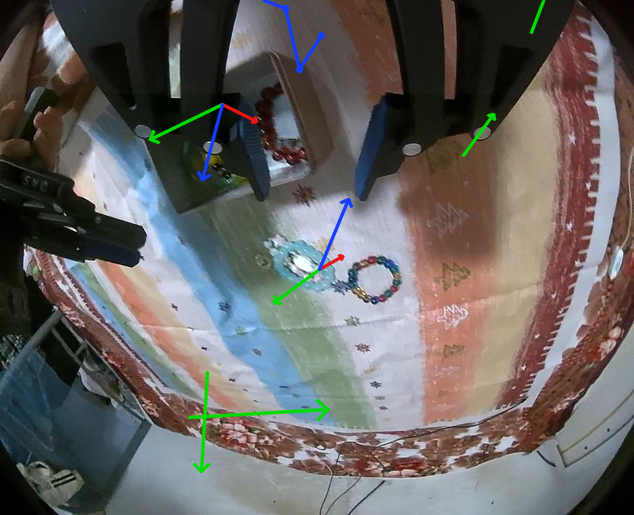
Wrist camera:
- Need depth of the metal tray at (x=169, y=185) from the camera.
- ~0.195 metres
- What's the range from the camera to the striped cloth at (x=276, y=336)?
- ~0.373 metres
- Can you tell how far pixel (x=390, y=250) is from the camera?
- ~0.246 metres
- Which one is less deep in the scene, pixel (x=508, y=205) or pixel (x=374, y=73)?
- pixel (x=374, y=73)
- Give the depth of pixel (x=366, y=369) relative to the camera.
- ~0.367 metres
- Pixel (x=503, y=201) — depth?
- ~0.182 metres
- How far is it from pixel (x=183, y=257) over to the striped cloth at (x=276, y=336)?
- ~0.190 metres
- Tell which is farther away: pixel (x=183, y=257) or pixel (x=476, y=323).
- pixel (x=183, y=257)
